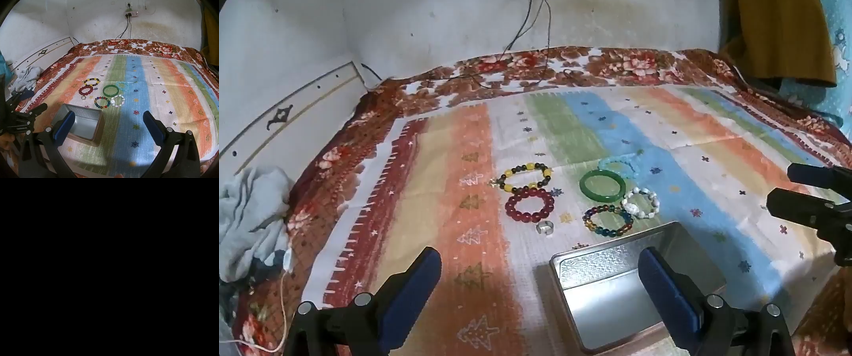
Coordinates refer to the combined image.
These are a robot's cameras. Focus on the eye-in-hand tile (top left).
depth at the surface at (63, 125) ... 7.4 centimetres
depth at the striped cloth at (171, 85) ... 37.0 centimetres
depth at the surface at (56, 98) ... 37.4 centimetres
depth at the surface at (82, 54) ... 87.6 centimetres
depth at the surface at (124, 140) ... 21.0 centimetres
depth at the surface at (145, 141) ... 19.3 centimetres
